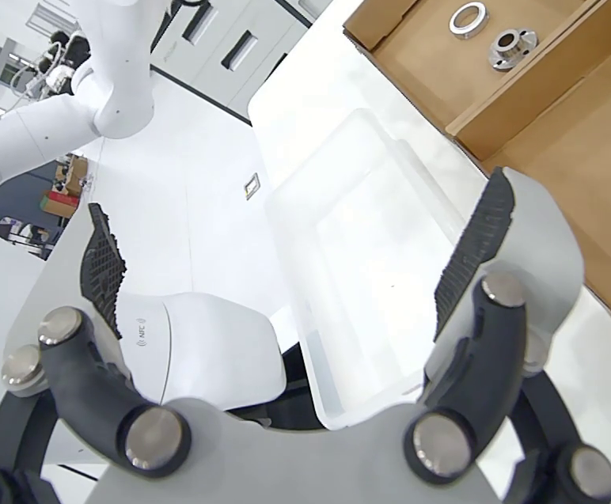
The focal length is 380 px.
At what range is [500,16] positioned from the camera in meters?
0.437

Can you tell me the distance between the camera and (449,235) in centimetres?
41.9

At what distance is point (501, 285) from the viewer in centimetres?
7.7

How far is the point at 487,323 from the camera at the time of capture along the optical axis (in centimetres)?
7.3

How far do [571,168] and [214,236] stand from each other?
2174mm

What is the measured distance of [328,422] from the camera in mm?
381

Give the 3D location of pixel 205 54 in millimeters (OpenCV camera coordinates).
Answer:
(-306, -568, 1016)

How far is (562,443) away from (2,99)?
6.937 meters

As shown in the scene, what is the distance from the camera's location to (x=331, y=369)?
43.0 centimetres

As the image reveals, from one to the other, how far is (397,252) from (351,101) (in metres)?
0.290

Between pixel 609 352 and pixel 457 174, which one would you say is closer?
pixel 609 352

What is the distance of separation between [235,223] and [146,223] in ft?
4.842

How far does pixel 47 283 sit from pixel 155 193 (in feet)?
11.752

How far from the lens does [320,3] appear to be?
0.998 metres

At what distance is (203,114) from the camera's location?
3.027 metres

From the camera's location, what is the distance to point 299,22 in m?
1.028

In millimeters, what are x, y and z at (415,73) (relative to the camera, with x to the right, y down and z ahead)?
(153, -256, 514)

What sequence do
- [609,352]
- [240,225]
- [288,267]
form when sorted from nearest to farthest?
[609,352] < [288,267] < [240,225]

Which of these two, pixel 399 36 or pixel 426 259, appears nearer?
pixel 426 259

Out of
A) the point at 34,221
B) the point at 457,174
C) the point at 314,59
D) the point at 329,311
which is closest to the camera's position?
the point at 457,174

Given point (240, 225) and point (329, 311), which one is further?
point (240, 225)

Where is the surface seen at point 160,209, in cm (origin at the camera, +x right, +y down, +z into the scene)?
(-127.0, -35.2, 317.6)

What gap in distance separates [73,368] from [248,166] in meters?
2.259
